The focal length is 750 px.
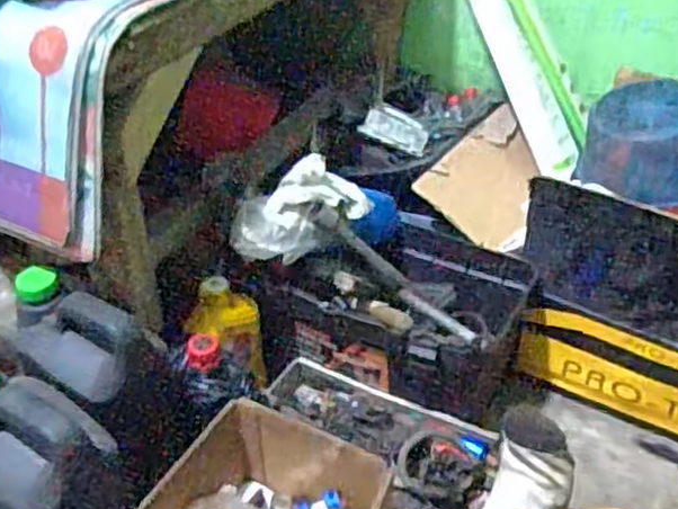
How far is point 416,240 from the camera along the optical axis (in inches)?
43.19

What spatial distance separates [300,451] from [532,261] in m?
0.392

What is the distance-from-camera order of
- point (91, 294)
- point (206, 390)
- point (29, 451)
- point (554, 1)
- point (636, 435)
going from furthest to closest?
point (554, 1) > point (636, 435) > point (206, 390) > point (91, 294) > point (29, 451)

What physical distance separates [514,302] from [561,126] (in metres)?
0.289

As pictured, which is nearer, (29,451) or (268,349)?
(29,451)

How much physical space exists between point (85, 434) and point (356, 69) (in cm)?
74.4

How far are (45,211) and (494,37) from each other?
2.286ft

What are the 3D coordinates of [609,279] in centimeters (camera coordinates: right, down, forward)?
(33.9, 3.1, 97.2)

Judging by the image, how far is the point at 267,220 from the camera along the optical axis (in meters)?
0.930

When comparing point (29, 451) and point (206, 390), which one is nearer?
point (29, 451)

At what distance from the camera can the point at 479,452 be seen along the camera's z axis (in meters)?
0.975

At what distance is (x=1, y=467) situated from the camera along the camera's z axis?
2.273 ft

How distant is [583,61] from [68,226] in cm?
83.2

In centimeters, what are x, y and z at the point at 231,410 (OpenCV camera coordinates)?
(-12.2, 17.5, 84.9)

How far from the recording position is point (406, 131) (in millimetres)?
1179

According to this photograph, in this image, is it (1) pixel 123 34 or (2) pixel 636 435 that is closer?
(1) pixel 123 34

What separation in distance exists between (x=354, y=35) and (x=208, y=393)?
61.0 centimetres

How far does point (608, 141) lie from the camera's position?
1.067 metres

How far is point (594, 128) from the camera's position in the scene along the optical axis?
3.571 feet

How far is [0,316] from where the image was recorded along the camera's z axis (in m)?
0.919

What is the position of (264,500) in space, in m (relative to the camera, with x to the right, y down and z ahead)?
(-0.090, 0.290, 0.900)

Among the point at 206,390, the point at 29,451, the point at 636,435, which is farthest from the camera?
the point at 636,435

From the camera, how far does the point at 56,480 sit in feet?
2.220
